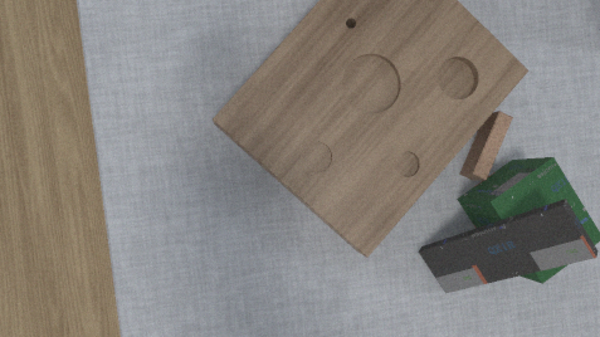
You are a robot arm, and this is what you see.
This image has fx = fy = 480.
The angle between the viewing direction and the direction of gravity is 8°.
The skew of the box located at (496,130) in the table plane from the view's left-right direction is 66°.
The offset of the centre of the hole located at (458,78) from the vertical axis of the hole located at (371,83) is 6.5cm.
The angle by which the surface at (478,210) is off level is 90°.
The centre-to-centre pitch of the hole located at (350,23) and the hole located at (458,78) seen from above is 8.8cm.
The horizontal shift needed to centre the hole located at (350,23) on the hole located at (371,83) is 4.5cm.
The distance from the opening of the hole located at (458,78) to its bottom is 0.7cm.
